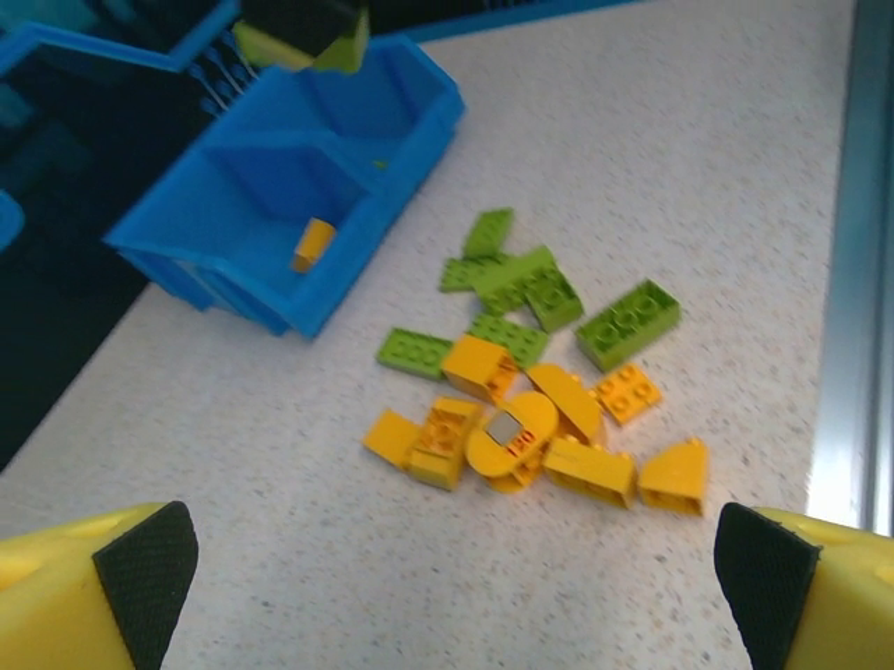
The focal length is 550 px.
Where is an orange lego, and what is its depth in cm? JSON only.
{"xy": [625, 391], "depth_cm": 34.3}
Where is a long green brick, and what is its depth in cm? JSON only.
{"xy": [525, 342], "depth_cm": 39.5}
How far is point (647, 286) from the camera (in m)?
0.37
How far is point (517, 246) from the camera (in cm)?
46.8
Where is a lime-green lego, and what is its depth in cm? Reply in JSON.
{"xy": [644, 314], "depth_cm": 35.7}
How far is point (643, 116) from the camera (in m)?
0.50
